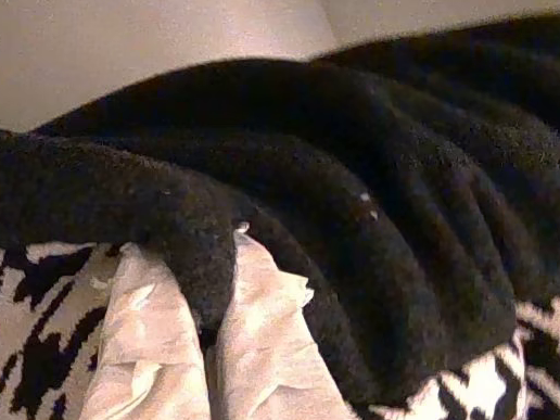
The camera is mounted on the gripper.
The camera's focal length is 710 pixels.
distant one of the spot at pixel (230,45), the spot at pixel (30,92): the spot at pixel (230,45)
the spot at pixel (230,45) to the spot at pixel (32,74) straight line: 23 centimeters
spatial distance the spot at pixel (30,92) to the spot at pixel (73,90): 4 centimeters
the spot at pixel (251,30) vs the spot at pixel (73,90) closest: the spot at pixel (73,90)
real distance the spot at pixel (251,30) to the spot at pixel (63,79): 25 centimeters
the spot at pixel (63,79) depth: 62 centimeters
